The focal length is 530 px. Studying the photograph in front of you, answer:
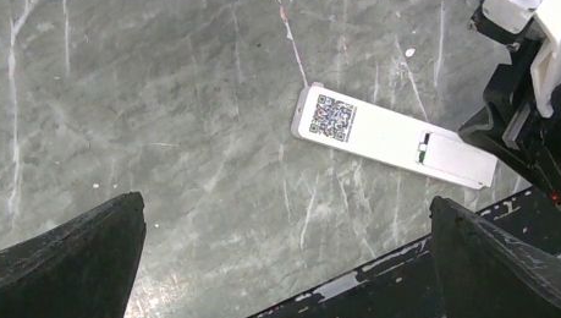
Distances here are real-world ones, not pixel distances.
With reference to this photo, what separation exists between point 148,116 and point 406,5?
0.20m

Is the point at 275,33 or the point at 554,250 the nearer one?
the point at 275,33

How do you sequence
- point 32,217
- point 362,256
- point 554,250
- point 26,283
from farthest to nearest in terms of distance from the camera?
point 554,250, point 362,256, point 32,217, point 26,283

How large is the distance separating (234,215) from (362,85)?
0.13 meters

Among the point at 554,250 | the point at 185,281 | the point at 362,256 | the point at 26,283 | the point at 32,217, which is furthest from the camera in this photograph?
the point at 554,250

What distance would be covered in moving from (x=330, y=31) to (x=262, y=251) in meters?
0.16

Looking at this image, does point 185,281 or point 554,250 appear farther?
point 554,250

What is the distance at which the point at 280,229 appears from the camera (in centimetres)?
36.3

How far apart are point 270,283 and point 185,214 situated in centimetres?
7.5

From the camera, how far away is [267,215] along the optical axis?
0.36 metres

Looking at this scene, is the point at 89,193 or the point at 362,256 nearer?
the point at 89,193

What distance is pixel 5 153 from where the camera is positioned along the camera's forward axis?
0.31m

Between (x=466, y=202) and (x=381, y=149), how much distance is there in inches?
3.80

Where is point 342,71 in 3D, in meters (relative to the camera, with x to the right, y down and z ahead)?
(0.044, -0.062, 0.368)

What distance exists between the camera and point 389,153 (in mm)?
358

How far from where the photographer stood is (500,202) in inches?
16.17

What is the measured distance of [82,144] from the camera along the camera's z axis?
325 millimetres

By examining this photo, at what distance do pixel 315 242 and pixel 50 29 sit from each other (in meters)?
0.22

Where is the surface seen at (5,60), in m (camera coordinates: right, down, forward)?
(-0.159, -0.057, 0.311)

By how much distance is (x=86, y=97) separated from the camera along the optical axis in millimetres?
324

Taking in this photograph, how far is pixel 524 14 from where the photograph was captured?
198mm

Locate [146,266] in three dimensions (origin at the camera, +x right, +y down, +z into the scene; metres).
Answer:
(-0.085, 0.067, 0.340)

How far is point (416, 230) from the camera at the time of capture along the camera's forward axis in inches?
15.41
